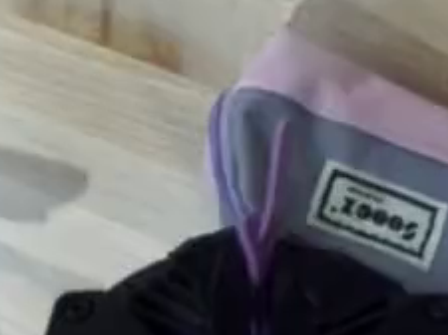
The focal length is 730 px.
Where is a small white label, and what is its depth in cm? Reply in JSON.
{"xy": [369, 210], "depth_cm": 21.9}
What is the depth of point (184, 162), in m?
0.325
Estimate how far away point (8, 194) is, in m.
0.373
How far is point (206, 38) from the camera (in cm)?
28.8
